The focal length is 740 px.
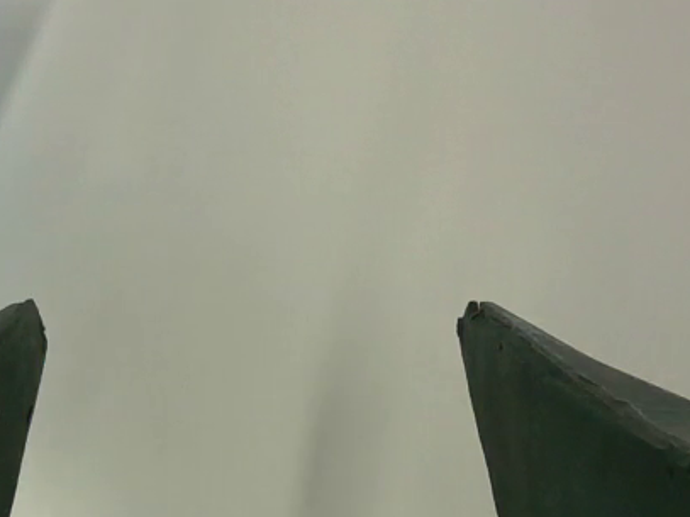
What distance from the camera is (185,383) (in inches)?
12.53

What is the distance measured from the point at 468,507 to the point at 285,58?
0.24m

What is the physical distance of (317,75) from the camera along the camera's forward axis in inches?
15.48

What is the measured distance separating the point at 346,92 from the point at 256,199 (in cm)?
8.0

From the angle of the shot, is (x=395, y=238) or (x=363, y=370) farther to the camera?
(x=395, y=238)

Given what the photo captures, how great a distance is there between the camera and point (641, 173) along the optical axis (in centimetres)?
39.2

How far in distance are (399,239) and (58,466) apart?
185 mm

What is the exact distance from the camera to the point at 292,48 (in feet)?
1.31

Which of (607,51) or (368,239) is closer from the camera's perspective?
(368,239)

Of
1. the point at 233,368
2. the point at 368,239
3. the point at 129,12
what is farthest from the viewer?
the point at 129,12

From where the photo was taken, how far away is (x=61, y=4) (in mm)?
393

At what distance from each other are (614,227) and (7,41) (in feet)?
1.09

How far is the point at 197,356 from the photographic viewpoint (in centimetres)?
32.4

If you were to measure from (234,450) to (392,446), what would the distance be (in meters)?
0.07

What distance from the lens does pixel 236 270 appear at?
343 mm

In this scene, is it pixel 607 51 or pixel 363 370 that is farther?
pixel 607 51

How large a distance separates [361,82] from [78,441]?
0.23 meters

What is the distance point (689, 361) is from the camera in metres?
0.35

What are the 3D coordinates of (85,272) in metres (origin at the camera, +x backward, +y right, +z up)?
(-0.333, -0.122, -0.006)

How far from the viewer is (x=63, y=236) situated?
1.110 ft

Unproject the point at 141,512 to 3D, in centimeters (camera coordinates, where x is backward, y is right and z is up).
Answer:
(-29.5, -8.4, -10.4)

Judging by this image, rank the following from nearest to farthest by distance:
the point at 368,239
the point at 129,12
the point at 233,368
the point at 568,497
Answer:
the point at 568,497 → the point at 233,368 → the point at 368,239 → the point at 129,12

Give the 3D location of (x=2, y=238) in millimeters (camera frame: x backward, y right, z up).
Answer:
(-334, -164, 10)
